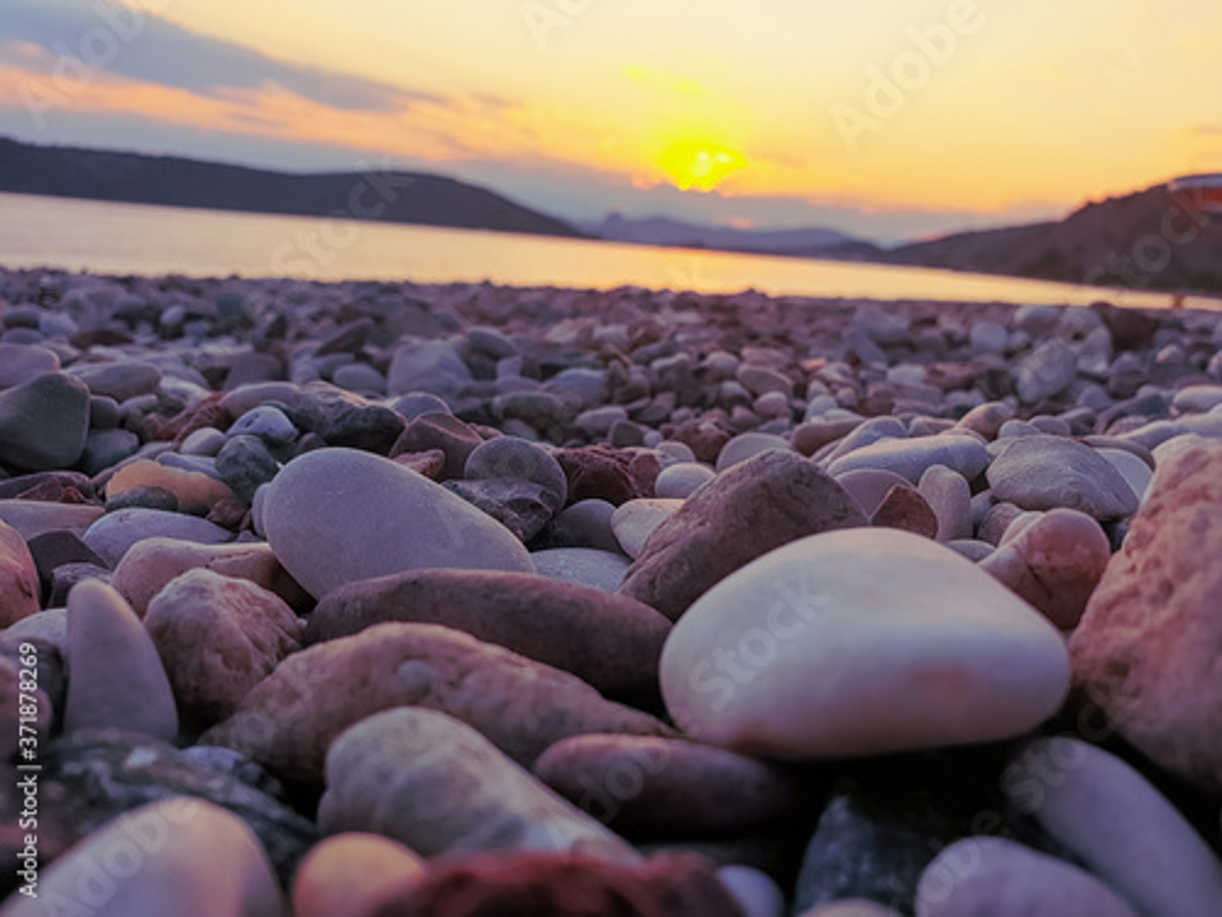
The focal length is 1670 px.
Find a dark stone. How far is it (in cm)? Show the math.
Position in the image: (512, 619)
Edges: (331, 592), (661, 644)
Size in pixels = sqrt((661 - 331)**2 + (644 - 592)**2) = 334 px
True size ~ 5.7 cm
Distance = focal length * true size / size in pixels = 1670 * 5.7 / 334 = 28.5 cm
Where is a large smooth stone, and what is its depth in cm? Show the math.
Position in the image: (416, 678)
Edges: (206, 737), (665, 727)
Size in pixels = sqrt((665 - 206)**2 + (737 - 727)**2) = 459 px
True size ~ 7.1 cm
Distance = focal length * true size / size in pixels = 1670 * 7.1 / 459 = 25.8 cm
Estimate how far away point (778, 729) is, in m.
0.239
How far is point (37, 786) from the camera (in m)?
0.238
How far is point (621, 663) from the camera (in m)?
0.283
